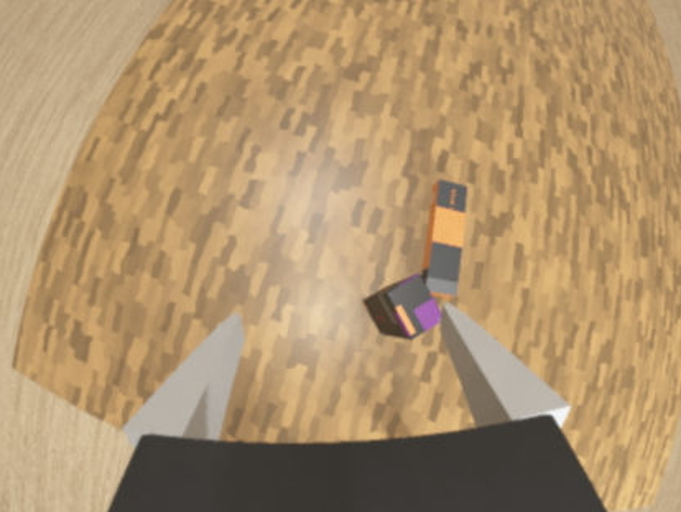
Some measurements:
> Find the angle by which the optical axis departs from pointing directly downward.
Around 11°
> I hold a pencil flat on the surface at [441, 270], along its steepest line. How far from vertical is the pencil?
Around 90°
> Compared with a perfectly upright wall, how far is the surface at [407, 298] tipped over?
Around 90°
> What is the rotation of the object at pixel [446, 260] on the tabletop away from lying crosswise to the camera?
Around 80°
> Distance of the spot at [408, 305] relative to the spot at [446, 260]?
Around 10.4 centimetres
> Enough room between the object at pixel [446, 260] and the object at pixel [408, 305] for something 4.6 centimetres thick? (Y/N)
N
